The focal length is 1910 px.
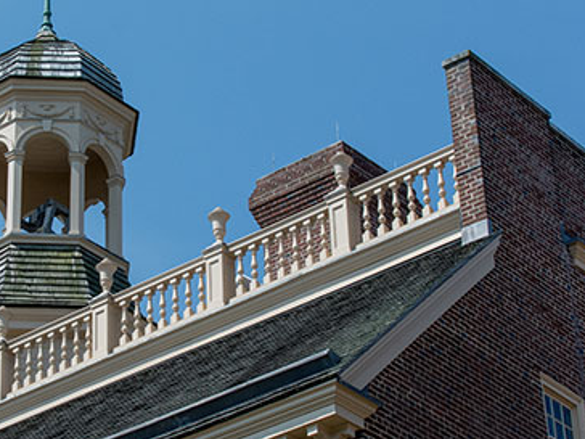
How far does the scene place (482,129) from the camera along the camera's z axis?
23.3 meters

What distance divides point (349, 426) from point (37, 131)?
2034 centimetres

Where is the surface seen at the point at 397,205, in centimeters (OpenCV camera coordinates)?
(130, -18, 2391)

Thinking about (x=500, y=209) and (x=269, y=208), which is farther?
(x=269, y=208)

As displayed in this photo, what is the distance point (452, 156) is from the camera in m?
23.5

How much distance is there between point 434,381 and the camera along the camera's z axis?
20.3m

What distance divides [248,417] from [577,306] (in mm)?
6208

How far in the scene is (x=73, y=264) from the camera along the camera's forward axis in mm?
36426

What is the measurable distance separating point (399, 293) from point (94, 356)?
577 cm

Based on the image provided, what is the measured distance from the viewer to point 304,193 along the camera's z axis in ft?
87.3

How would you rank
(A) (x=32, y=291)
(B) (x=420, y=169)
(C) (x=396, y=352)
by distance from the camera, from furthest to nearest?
(A) (x=32, y=291), (B) (x=420, y=169), (C) (x=396, y=352)

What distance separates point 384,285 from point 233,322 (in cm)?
268

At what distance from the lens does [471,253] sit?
21.9 meters

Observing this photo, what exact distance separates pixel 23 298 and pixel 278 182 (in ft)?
32.9

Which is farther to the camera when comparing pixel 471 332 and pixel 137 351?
pixel 137 351

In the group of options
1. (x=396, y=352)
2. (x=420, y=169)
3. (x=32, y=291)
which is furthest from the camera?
(x=32, y=291)

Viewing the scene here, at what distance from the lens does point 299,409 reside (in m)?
18.7

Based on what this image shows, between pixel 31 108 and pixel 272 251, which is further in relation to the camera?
pixel 31 108

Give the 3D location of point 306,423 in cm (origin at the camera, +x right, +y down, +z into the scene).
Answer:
(13, 198, 1860)

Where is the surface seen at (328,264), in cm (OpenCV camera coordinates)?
(45, 56, 2385)

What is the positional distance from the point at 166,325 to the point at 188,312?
0.35 m

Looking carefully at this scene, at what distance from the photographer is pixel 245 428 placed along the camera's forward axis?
1893 cm

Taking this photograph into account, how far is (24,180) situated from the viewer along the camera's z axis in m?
40.7
